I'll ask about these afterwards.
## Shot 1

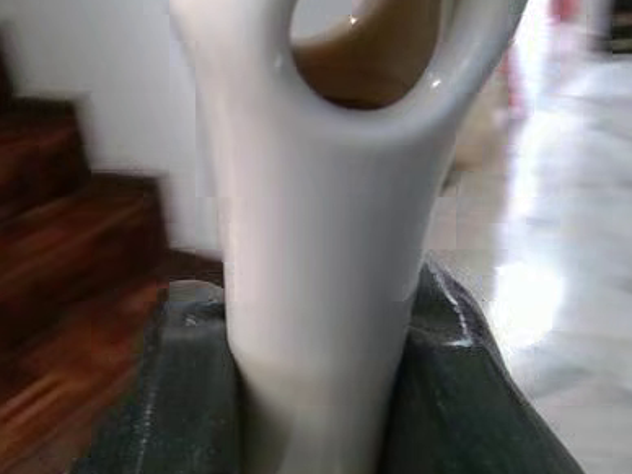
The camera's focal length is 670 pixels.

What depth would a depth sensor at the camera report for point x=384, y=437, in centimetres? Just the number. 8
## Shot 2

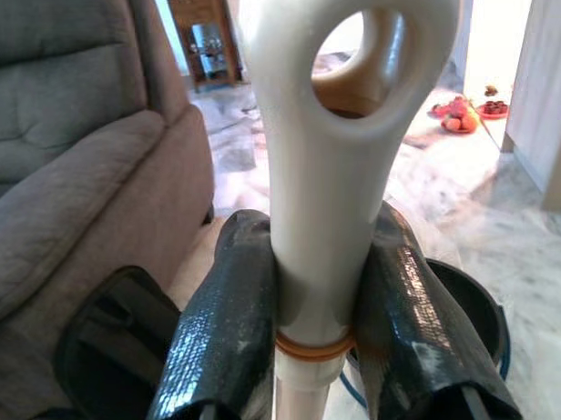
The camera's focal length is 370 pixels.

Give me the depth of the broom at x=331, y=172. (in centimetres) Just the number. 6
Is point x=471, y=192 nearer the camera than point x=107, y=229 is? No
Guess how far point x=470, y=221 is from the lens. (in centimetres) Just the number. 118
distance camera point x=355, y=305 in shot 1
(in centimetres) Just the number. 7
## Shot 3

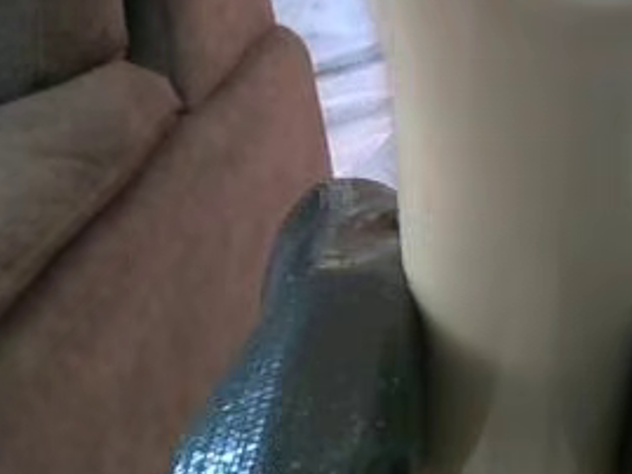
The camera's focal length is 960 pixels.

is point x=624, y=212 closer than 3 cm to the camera No
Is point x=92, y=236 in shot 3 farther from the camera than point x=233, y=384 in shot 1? Yes
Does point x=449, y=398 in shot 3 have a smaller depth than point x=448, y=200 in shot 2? Yes
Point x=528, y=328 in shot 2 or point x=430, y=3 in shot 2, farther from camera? point x=528, y=328 in shot 2
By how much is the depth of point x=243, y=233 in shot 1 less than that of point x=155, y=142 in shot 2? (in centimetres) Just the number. 90
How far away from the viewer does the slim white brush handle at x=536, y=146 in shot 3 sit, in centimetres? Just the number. 6
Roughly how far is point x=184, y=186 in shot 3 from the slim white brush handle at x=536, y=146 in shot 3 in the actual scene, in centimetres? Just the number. 83
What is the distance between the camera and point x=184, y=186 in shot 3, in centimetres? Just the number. 88
